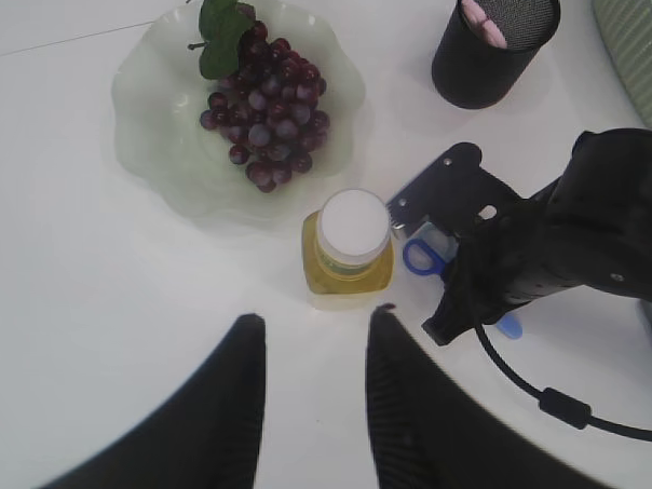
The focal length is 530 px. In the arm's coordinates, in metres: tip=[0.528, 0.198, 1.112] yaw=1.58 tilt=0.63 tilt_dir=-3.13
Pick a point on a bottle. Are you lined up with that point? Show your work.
Bottle: at (345, 235)
Spot straight below the gripper: (311, 354)
Offset right in the image ≈ 0.017 m
Offset up in the image ≈ 0.060 m
Image right, in the arm's axes = (cos(yaw), sin(yaw)) = (cos(1.58), sin(1.58)) = (-0.009, 1.000)
Image up, in the arm's axes = (-sin(yaw), cos(yaw)) = (-1.000, -0.009)
Move = offset right · image right + offset up · image up = 0.017 · (-0.009, 1.000) + 0.060 · (-1.000, -0.009) = (-0.060, 0.016) m
Target = tip + move = (0.528, 0.198) + (-0.060, 0.016) = (0.468, 0.214) m
Length of the move = √((-0.060)² + 0.016²) = 0.062 m
Lined up (within 0.02 m)? 0.062 ≥ 0.02, so no
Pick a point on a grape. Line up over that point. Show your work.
Grape: at (259, 135)
Spot straight below the gripper: (311, 354)
Offset right in the image ≈ -0.044 m
Offset up in the image ≈ 0.173 m
Image right, in the arm's axes = (cos(yaw), sin(yaw)) = (cos(1.58), sin(1.58)) = (-0.009, 1.000)
Image up, in the arm's axes = (-sin(yaw), cos(yaw)) = (-1.000, -0.009)
Move = offset right · image right + offset up · image up = -0.044 · (-0.009, 1.000) + 0.173 · (-1.000, -0.009) = (-0.173, -0.046) m
Target = tip + move = (0.528, 0.198) + (-0.173, -0.046) = (0.355, 0.152) m
Length of the move = √((-0.173)² + (-0.046)²) = 0.179 m
Lined up already (within 0.02 m)? 0.179 ≥ 0.02, so no
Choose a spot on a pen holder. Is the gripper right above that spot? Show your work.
Pen holder: at (506, 13)
Spot straight below the gripper: (311, 354)
Offset right in the image ≈ 0.160 m
Offset up in the image ≈ 0.274 m
Image right, in the arm's axes = (cos(yaw), sin(yaw)) = (cos(1.58), sin(1.58)) = (-0.009, 1.000)
Image up, in the arm's axes = (-sin(yaw), cos(yaw)) = (-1.000, -0.009)
Move = offset right · image right + offset up · image up = 0.160 · (-0.009, 1.000) + 0.274 · (-1.000, -0.009) = (-0.275, 0.158) m
Target = tip + move = (0.528, 0.198) + (-0.275, 0.158) = (0.253, 0.356) m
Length of the move = √((-0.275)² + 0.158²) = 0.317 m
Lined up (within 0.02 m)? 0.317 ≥ 0.02, so no
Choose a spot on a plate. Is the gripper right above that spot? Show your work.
Plate: at (161, 92)
Spot straight below the gripper: (311, 354)
Offset right in the image ≈ -0.142 m
Offset up in the image ≈ 0.236 m
Image right, in the arm's axes = (cos(yaw), sin(yaw)) = (cos(1.58), sin(1.58)) = (-0.009, 1.000)
Image up, in the arm's axes = (-sin(yaw), cos(yaw)) = (-1.000, -0.009)
Move = offset right · image right + offset up · image up = -0.142 · (-0.009, 1.000) + 0.236 · (-1.000, -0.009) = (-0.235, -0.144) m
Target = tip + move = (0.528, 0.198) + (-0.235, -0.144) = (0.293, 0.054) m
Length of the move = √((-0.235)² + (-0.144)²) = 0.276 m
Lined up (within 0.02 m)? 0.276 ≥ 0.02, so no
